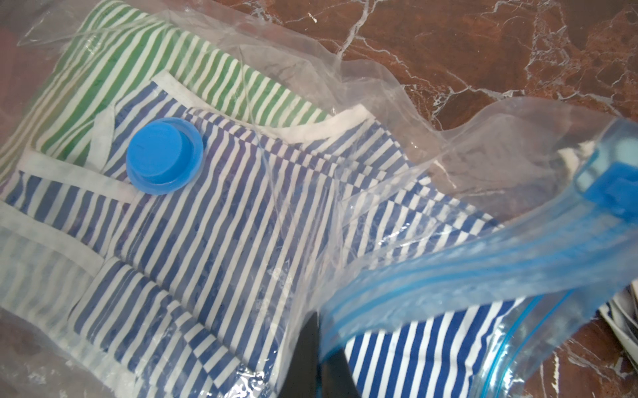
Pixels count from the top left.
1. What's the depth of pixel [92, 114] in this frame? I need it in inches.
6.4 inches
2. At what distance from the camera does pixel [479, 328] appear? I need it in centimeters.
13.3 centimeters
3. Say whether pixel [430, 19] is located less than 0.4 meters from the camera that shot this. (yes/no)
Yes
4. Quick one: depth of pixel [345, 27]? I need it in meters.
0.196 meters
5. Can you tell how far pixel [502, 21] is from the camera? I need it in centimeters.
19.7 centimeters
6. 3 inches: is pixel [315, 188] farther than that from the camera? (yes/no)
Yes
